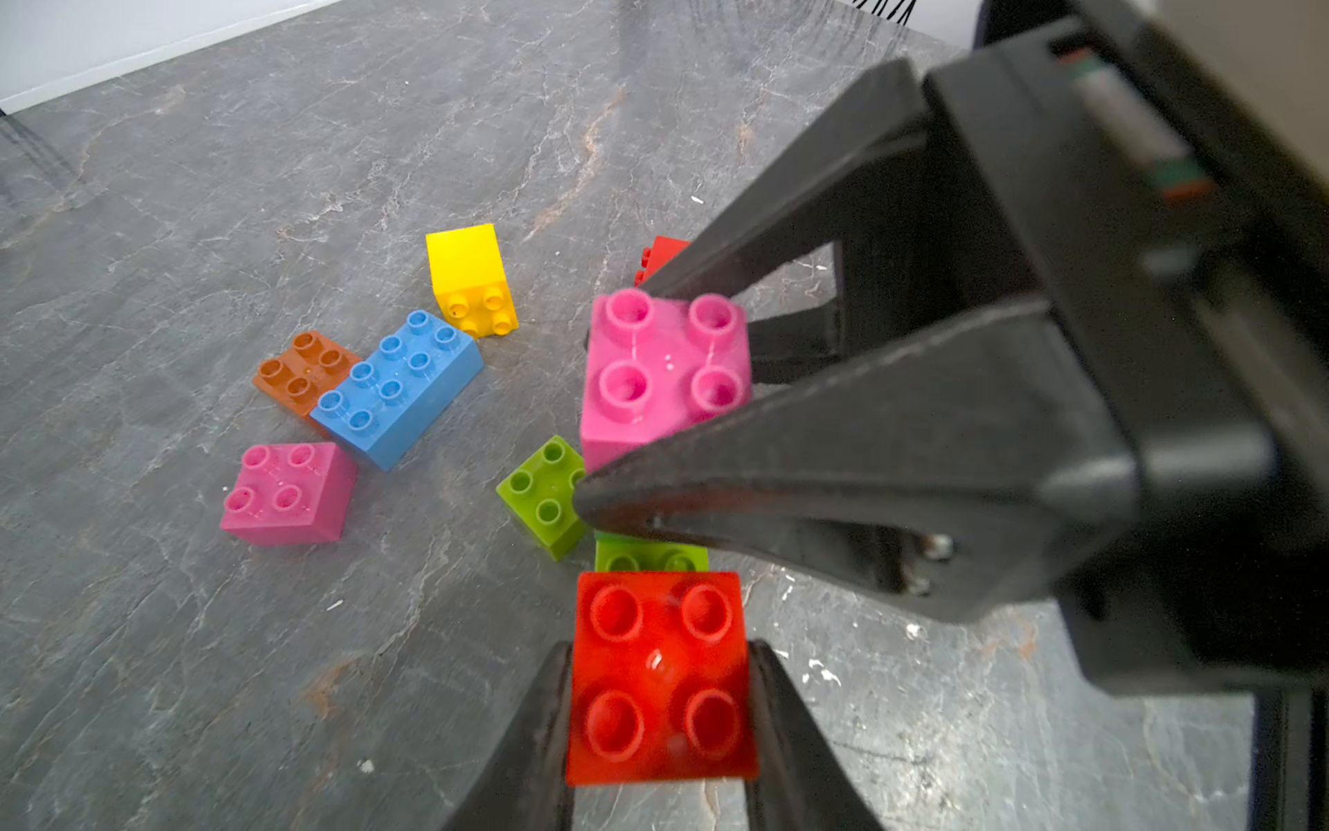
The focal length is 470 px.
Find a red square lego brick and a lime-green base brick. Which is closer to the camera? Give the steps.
Red square lego brick: pixel (662, 722), depth ≈ 8.0 cm
Lime-green base brick: pixel (537, 489), depth ≈ 17.8 cm
Depths: 8.0 < 17.8
Answer: red square lego brick
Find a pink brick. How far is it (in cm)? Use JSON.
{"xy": [288, 500], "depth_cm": 17.2}
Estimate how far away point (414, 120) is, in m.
0.33
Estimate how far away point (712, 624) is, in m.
0.09
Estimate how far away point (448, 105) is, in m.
0.34
